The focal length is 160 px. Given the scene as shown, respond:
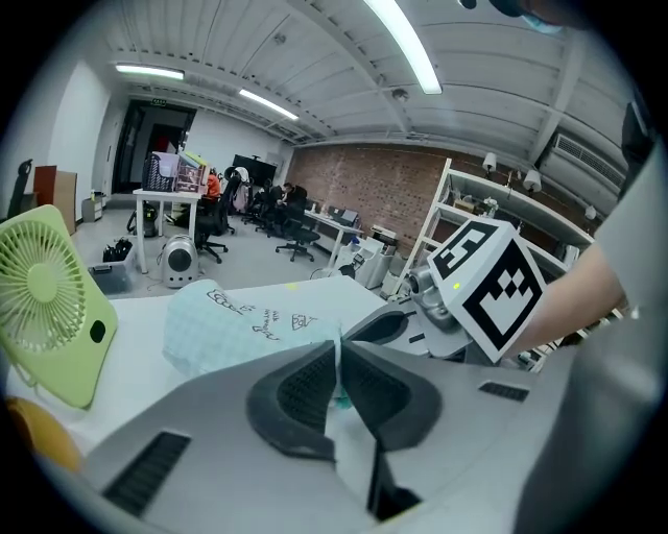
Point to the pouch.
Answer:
[244,325]

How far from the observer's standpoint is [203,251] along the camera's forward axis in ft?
5.514

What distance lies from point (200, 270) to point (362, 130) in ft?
12.607

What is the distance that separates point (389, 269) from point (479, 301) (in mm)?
2244

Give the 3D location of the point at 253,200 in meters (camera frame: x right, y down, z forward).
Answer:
(-2.073, -1.676, 3.570)

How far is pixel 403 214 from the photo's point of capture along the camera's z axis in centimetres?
237.9

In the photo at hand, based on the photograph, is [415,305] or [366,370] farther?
[415,305]

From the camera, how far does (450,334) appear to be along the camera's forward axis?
3.76 inches

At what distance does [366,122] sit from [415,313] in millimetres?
3711

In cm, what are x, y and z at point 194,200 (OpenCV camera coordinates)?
(-120.9, -57.0, 103.5)

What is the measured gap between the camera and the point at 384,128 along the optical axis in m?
2.397

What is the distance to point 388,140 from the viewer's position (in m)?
2.275

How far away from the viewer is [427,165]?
80.24 inches

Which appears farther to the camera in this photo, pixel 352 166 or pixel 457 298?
pixel 352 166

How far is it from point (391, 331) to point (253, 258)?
7.386 ft

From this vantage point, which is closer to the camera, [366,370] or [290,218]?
[366,370]

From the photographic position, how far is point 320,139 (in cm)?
340.0

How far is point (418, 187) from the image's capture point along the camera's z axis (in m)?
2.181
